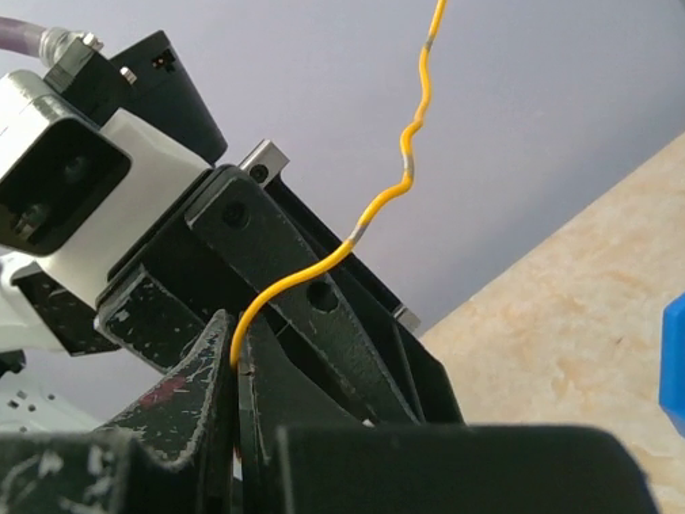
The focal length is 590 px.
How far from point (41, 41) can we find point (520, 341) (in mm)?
582

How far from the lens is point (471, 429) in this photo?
0.04 metres

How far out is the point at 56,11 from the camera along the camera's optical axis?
61.1 centimetres

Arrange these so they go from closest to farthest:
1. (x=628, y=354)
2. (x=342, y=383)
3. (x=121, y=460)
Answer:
1. (x=121, y=460)
2. (x=342, y=383)
3. (x=628, y=354)

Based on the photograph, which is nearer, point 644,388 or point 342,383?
point 342,383

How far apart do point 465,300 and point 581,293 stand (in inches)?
5.83

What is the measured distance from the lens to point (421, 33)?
2.351 feet

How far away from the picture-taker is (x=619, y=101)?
2.619 feet

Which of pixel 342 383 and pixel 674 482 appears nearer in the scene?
pixel 342 383

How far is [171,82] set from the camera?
0.23m

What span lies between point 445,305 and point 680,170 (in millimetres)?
309

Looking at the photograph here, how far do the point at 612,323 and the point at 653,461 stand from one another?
15.9cm

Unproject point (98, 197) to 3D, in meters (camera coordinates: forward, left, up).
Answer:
(0.162, 0.071, 0.017)

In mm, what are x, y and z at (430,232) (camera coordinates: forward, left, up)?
(783, -111, 32)

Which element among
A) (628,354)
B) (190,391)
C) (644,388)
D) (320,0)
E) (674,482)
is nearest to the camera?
(190,391)

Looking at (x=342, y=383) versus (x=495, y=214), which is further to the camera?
(x=495, y=214)

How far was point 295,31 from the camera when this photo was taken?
0.68 m

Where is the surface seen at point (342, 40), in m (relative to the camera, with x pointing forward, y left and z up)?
(0.696, 0.002, 0.258)

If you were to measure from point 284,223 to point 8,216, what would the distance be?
74 millimetres

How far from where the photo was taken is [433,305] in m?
0.81

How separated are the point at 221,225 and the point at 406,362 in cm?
6.9

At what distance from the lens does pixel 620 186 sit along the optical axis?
760 millimetres

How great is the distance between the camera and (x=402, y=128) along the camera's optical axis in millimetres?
740
